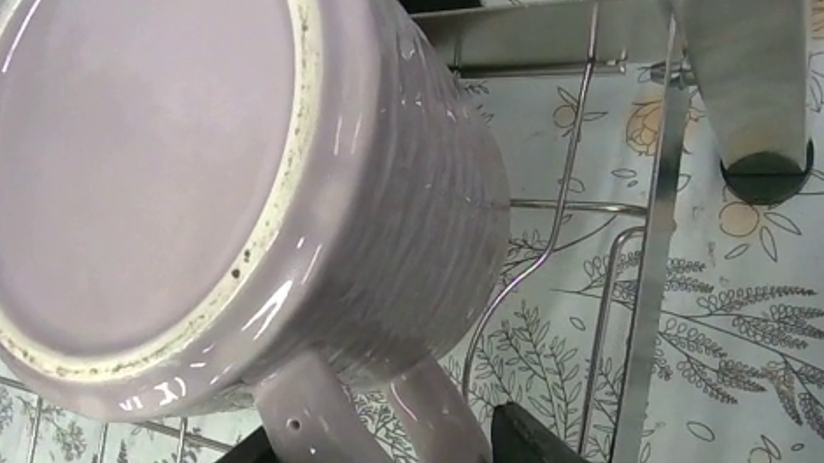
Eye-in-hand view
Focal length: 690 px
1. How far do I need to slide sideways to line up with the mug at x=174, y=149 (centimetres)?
3.8 to the left
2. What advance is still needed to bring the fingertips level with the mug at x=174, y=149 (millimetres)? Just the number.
15
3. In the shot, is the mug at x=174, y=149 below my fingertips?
no
